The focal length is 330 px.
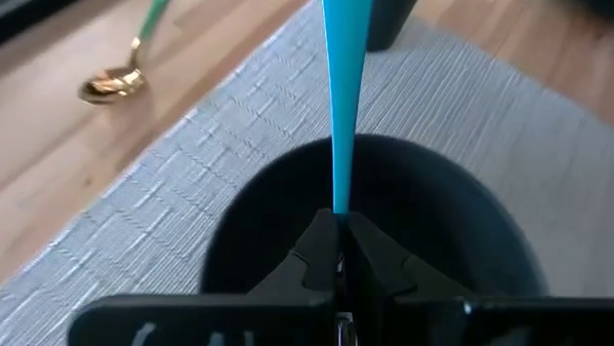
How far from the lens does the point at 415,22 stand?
12.27 inches

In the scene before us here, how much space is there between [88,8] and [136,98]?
0.322ft

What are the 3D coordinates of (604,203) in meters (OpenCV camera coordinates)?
(0.238, 0.025, 0.258)

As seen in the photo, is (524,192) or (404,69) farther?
(404,69)

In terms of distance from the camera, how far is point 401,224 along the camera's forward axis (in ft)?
0.600

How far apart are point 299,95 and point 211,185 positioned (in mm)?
97

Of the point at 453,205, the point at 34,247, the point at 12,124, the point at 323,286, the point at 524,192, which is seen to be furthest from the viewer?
the point at 524,192

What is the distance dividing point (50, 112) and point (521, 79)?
0.385 meters

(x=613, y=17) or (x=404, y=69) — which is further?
(x=613, y=17)

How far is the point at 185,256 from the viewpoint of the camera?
0.671ft

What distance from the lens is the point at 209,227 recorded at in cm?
21.3

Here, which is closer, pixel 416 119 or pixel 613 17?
pixel 416 119

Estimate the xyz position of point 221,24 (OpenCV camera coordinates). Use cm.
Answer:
(-7.2, -12.6, 28.1)

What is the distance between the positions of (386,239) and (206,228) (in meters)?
0.156

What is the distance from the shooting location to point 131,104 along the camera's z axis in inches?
9.47

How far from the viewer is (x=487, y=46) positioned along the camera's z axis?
312 millimetres

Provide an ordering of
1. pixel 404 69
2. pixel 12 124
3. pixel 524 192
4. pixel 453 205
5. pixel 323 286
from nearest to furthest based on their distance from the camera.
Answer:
pixel 323 286, pixel 453 205, pixel 12 124, pixel 524 192, pixel 404 69

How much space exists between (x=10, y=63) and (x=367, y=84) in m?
0.266

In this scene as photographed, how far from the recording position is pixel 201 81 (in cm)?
25.5

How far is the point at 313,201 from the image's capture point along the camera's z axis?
0.577 feet

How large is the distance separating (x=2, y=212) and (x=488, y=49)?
1.309 feet

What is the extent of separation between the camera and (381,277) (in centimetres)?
6.5

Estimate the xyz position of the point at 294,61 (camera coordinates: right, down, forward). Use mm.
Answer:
(-10, -92, 274)
